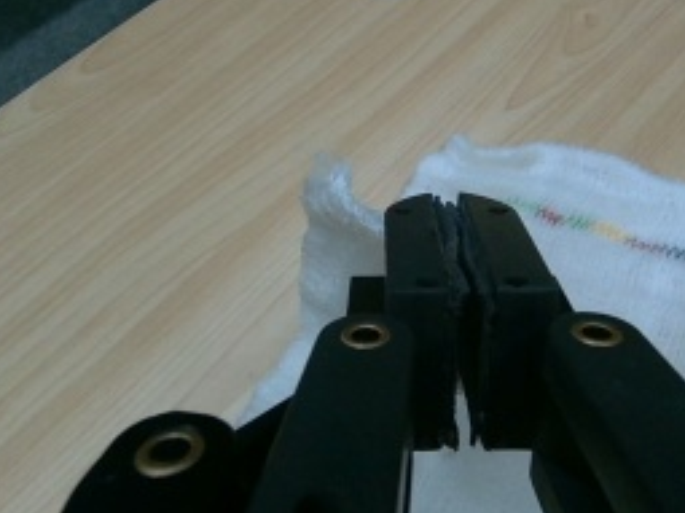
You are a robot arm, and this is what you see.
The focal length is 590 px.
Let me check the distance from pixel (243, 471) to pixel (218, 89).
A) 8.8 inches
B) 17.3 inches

A)

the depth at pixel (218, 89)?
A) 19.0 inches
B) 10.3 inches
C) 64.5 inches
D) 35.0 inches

B)

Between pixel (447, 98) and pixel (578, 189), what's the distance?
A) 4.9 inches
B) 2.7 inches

B)

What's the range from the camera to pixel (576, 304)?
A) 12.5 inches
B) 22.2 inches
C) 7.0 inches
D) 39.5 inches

C)

